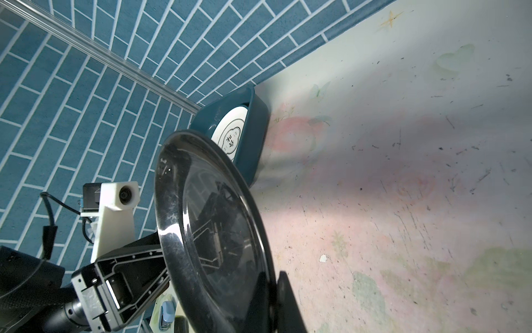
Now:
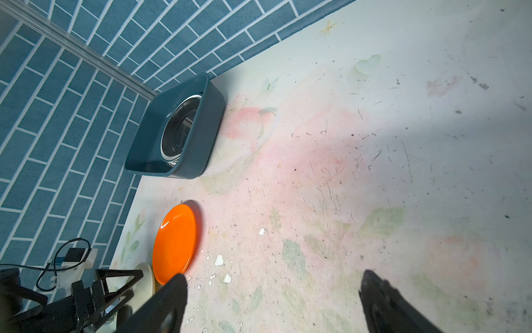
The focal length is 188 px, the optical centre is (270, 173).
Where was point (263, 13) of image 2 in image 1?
[310, 14]
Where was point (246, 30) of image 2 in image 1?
[289, 34]
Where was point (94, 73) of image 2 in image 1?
[146, 93]
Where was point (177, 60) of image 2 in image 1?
[218, 73]
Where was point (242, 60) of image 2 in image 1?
[283, 66]
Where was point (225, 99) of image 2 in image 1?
[269, 109]
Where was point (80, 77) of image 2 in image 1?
[135, 99]
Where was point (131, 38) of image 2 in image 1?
[177, 57]
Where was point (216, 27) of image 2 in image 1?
[258, 36]
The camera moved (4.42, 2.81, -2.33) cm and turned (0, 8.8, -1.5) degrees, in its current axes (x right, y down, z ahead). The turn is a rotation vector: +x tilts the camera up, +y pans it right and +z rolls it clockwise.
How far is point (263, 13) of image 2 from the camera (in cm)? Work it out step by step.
Same point in image 1: (310, 14)
Lens distortion: small, but non-square pixels can throw off triangulation
Estimated depth ~ 41.8 cm
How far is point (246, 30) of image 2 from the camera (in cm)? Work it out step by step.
Same point in image 1: (289, 34)
Lens distortion: small, but non-square pixels can throw off triangulation
Estimated depth ~ 45.9 cm
